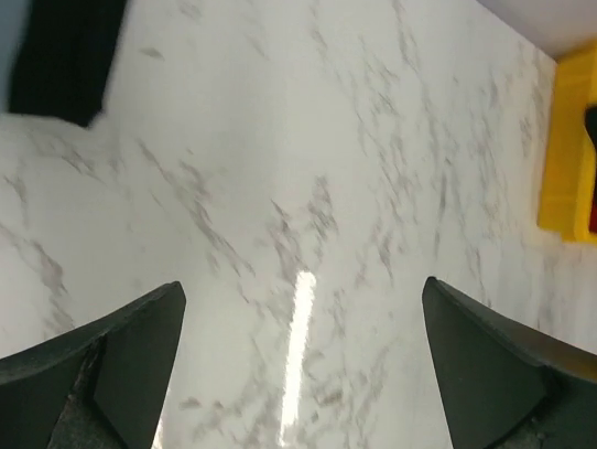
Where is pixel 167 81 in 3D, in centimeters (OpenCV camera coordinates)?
(-8.1, -8.9, 27.1)

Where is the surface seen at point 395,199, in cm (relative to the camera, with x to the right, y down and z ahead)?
(8.9, -2.3, 39.2)

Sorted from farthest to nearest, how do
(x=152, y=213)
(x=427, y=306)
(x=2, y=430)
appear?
1. (x=152, y=213)
2. (x=427, y=306)
3. (x=2, y=430)

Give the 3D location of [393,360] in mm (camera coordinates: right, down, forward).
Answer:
(90, 128, 402)

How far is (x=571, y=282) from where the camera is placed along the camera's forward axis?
24.04 inches

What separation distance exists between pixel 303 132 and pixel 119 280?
0.168 meters

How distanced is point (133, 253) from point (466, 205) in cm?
34.0

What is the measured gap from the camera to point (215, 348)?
29.7 centimetres

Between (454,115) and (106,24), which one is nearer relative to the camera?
(106,24)

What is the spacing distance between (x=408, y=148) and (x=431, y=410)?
0.884ft

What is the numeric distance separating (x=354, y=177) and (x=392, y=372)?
188 mm

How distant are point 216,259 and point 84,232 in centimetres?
8.4

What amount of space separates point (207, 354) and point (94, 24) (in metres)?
0.208

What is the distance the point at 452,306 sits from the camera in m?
0.119

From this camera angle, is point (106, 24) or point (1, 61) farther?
point (106, 24)

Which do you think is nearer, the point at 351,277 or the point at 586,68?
the point at 351,277

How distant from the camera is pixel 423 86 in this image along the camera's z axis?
407mm

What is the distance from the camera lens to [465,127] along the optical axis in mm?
447

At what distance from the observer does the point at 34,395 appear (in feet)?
0.223

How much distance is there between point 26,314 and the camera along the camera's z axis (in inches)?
9.15

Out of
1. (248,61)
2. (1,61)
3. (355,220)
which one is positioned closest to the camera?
(1,61)

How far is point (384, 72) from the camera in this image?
37.8 cm

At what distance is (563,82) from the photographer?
0.541 metres
